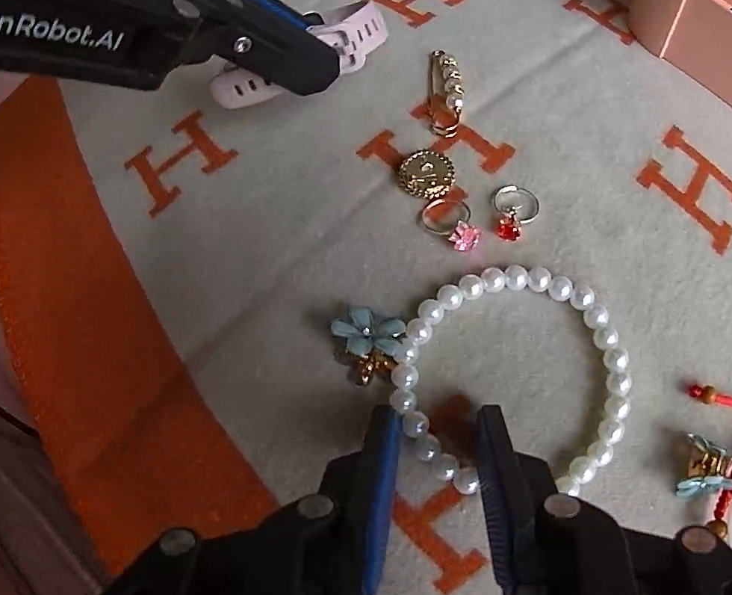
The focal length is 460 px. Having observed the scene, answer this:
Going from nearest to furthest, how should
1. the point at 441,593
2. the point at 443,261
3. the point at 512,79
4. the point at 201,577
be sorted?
1. the point at 201,577
2. the point at 441,593
3. the point at 443,261
4. the point at 512,79

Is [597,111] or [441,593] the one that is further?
[597,111]

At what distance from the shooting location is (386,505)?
88mm

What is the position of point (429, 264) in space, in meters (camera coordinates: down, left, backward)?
(-0.011, -0.020, -0.146)

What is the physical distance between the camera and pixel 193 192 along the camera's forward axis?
174mm

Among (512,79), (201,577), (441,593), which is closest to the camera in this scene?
(201,577)

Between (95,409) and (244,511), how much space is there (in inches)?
2.76

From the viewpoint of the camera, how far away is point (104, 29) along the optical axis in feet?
0.19

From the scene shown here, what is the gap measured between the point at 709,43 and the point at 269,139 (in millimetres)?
206

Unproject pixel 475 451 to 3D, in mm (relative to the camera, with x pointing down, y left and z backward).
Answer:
(43, -30, -120)

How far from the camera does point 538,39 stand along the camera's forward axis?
7.22 inches

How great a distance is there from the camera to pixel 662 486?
0.11 meters

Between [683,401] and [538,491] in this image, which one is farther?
[683,401]

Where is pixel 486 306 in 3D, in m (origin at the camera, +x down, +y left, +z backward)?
(0.003, -0.037, -0.138)

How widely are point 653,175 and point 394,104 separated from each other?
10.8 centimetres

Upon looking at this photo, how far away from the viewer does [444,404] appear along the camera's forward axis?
0.13 metres

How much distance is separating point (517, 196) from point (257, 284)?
95 millimetres

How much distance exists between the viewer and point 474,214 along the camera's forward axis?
15.1 centimetres

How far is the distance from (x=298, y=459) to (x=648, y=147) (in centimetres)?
17.4

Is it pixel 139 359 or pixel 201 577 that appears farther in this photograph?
pixel 139 359

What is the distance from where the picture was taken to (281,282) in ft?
0.50

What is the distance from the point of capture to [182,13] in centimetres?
7.0

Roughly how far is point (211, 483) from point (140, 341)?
5.8cm
